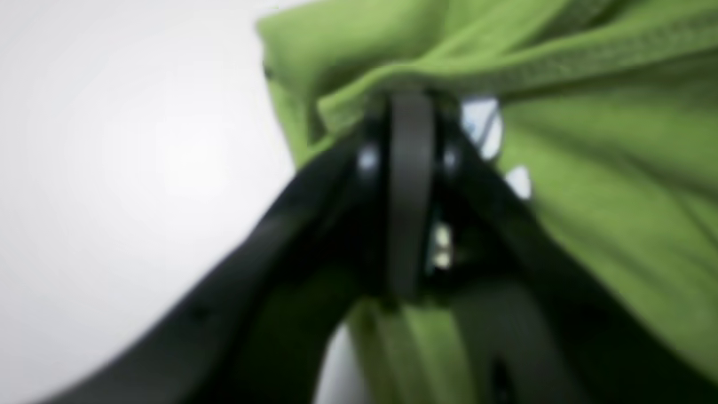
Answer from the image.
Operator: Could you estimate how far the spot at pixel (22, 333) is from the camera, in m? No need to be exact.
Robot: Depth: 0.12 m.
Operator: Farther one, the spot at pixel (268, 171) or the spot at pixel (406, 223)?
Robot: Farther: the spot at pixel (268, 171)
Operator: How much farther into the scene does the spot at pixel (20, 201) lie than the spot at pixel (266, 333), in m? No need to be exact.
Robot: 0.06 m, approximately.
